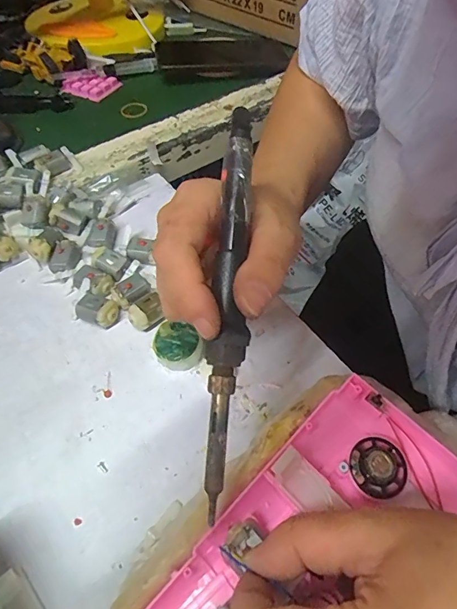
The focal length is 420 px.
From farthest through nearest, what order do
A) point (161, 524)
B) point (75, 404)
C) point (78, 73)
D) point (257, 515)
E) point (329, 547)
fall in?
point (78, 73)
point (75, 404)
point (161, 524)
point (257, 515)
point (329, 547)

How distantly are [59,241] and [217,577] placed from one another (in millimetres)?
259

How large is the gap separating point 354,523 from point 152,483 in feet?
0.43

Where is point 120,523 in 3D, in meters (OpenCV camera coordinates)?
(-0.059, 0.120, 0.249)

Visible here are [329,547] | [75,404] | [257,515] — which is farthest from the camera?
[75,404]

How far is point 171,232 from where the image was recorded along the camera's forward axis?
19.0 cm

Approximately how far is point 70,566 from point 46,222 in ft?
0.81

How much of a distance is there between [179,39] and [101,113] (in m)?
0.20

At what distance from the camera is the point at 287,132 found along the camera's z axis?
1.086ft

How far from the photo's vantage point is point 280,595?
0.17 metres

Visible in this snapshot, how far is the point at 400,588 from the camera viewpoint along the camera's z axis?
13.5 centimetres

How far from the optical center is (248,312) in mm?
186

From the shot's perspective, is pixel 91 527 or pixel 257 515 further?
pixel 91 527

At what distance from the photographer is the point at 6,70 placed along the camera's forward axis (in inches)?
20.34

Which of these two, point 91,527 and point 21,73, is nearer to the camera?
point 91,527

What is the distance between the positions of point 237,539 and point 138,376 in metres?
0.13

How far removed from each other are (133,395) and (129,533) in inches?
3.06

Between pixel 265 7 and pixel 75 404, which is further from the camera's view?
pixel 265 7

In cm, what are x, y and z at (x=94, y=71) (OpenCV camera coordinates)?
(-16.6, -28.9, 49.6)

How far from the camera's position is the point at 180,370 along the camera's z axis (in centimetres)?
29.6

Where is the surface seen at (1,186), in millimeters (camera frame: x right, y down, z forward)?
(-189, -100, 350)

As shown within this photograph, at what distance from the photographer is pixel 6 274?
34.6 cm

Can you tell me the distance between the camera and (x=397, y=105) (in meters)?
0.23
